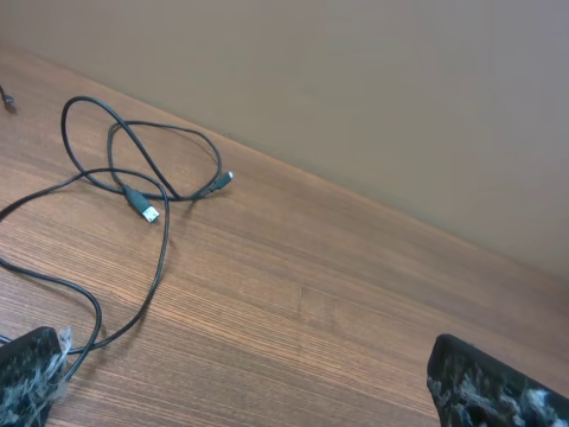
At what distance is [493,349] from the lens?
1.539 feet

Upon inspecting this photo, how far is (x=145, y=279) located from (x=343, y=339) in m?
0.19

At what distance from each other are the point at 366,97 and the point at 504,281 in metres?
0.36

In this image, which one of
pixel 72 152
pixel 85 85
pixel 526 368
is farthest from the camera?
pixel 85 85

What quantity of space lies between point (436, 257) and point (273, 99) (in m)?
0.34

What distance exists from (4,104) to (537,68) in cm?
69.2

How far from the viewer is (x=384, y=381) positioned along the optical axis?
0.35 metres

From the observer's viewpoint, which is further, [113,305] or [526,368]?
[526,368]

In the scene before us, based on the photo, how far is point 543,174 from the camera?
0.64 metres

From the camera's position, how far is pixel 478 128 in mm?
606

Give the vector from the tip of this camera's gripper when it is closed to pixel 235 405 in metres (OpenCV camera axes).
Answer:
(-0.025, 0.099, 0.170)

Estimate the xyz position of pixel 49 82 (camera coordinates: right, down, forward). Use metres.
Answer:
(-0.327, -0.182, 0.505)

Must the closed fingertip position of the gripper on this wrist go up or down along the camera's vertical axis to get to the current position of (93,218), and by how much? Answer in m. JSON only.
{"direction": "up", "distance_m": 0.029}

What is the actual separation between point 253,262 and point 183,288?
3.56 inches

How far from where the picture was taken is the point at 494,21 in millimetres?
528

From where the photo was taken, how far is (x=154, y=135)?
515 millimetres

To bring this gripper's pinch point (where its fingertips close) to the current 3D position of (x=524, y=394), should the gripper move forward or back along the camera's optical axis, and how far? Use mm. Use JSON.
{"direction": "back", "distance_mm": 25}

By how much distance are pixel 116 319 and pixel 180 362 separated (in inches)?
2.24

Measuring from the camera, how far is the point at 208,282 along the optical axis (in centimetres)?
34.5

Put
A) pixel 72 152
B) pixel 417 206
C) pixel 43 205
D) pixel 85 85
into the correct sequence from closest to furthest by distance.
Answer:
pixel 43 205 < pixel 72 152 < pixel 85 85 < pixel 417 206

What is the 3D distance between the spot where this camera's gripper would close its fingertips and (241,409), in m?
0.20

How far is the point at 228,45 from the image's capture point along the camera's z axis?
1.804ft

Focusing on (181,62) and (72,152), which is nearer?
(72,152)

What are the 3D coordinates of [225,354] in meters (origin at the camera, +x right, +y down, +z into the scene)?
(-0.046, 0.109, 0.294)

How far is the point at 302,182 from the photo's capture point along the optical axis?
0.60 meters

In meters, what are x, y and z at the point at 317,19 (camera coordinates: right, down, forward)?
(0.044, -0.266, 0.531)

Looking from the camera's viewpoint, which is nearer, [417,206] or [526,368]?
[526,368]
